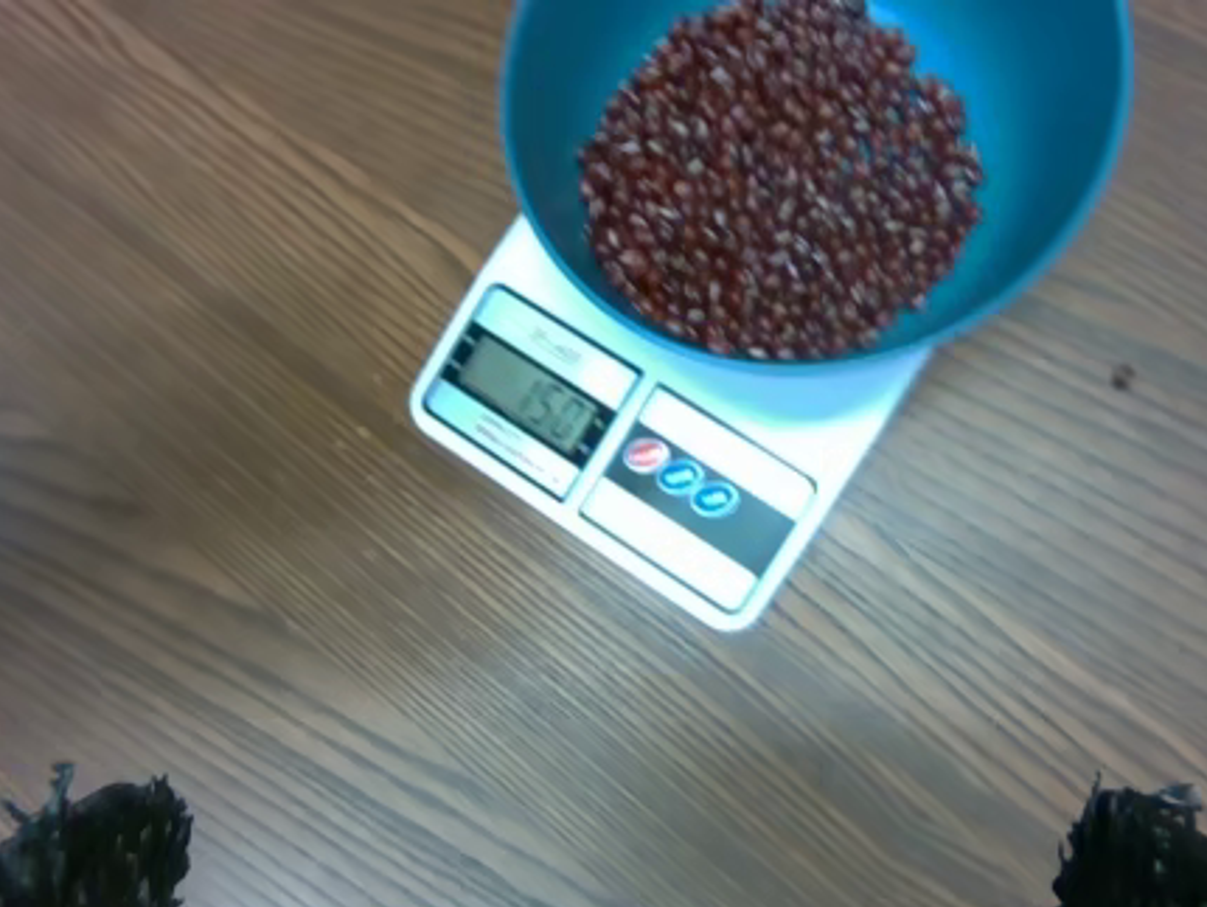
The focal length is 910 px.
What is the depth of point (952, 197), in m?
0.29
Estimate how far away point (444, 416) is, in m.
0.34
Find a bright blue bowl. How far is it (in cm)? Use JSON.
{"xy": [1028, 54], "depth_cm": 26.9}
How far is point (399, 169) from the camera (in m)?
0.37
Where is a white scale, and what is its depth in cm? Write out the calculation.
Pixel: (680, 453)
Edges: (481, 269), (835, 498)
Apparent size = √((835 − 481)² + (498 − 269)²) = 422 px
True size ≈ 15.3 cm
Depth = focal length × true size ÷ apparent size = 910 × 15.3 ÷ 422 = 33.0 cm
